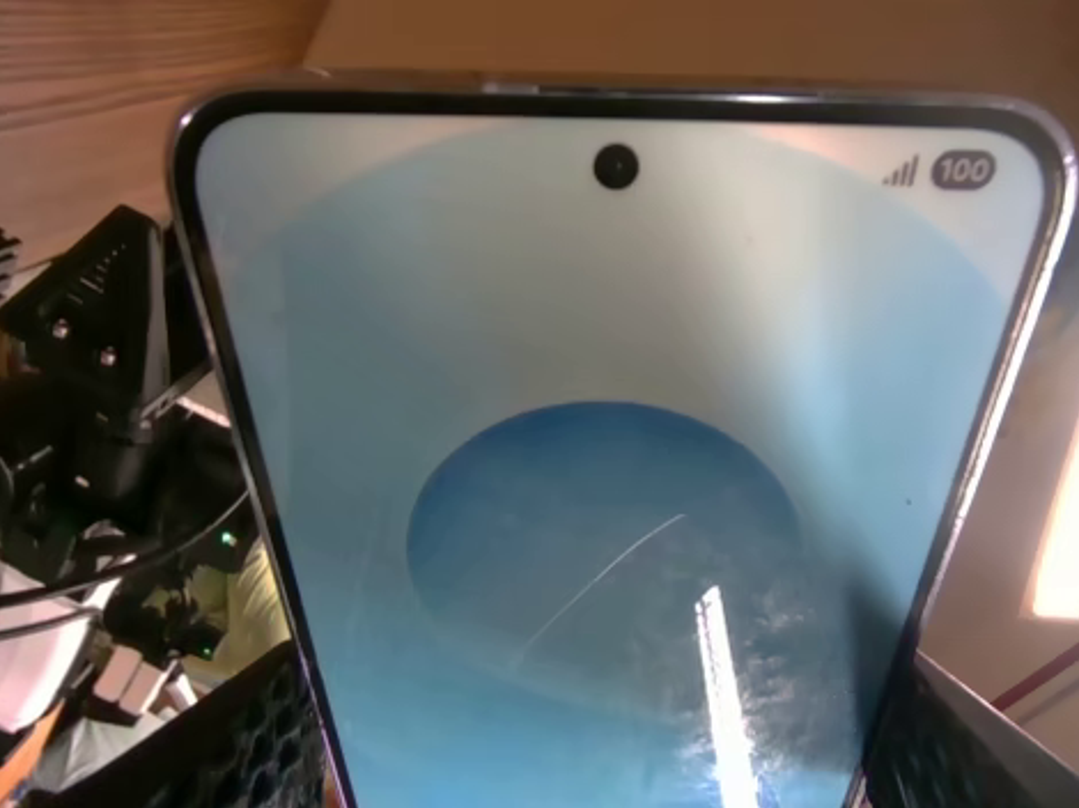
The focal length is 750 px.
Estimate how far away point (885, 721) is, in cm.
8.3
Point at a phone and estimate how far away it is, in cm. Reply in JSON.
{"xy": [620, 322], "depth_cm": 6.7}
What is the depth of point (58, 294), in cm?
30.0
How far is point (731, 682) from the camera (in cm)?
8.8
